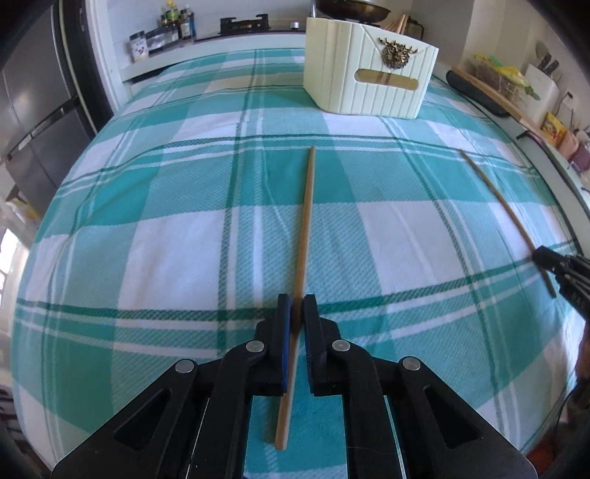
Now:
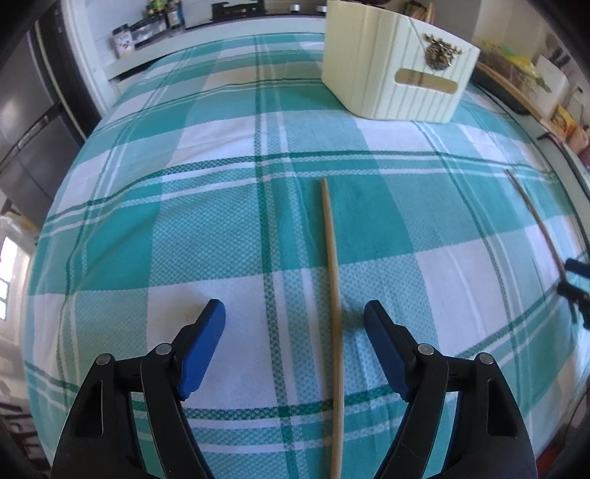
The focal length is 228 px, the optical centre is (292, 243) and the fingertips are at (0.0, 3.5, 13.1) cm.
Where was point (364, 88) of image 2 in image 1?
[330, 88]
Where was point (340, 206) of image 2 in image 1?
[296, 169]
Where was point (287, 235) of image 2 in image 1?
[248, 185]
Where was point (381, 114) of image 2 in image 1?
[345, 108]
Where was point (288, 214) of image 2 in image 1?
[251, 172]
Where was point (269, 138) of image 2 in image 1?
[248, 125]
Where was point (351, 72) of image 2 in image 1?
[321, 74]
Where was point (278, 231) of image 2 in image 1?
[242, 182]
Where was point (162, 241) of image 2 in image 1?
[156, 190]
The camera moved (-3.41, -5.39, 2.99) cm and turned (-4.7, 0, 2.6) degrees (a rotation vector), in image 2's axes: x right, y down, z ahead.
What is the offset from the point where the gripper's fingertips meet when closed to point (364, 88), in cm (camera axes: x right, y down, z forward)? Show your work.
Match in image 1: (330, 88)
Lens distortion: too large to triangulate
Estimated depth ≈ 17.6 cm
Right of the camera ≈ 7.0 cm
Down from the camera ≈ -15.0 cm
Offset = (right, down, depth) - fingertips = (7.0, -15.0, 17.6) - (0.0, 3.5, 13.1) = (7.0, -18.5, 4.5) cm
Would the fingertips close on that exact spot? no
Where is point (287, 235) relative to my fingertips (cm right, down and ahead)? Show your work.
Match in image 1: (248, 185)
Lens distortion: small
Corrected for the turn = (248, 185) rotated by (4.7, 0, -2.6) degrees = (244, 167)
Shift in y = 167 - 235 = -68 px
Pixels from centre = 167 - 243 = -76 px
Depth = (focal length · move down - pixels from centre · move ahead) / shift = (228 · (-5.39) - (-76) · 2.99) / (-68) = (-1228.92 - (-227.24)) / (-68) = -1001.68 / (-68) = 14.7 cm
Right of the camera = (x - centre x) · depth / focal length = (287 - 292) · 14.7 / 228 = -0.3 cm
Down from the camera = (y - centre y) · depth / focal length = (235 - 243) · 14.7 / 228 = -0.5 cm
Offset = (right, down, depth) - fingertips = (-0.3, -0.5, 14.7) - (0.0, 3.5, 13.1) = (-0.3, -4.0, 1.6) cm
Would the fingertips close on that exact spot? no
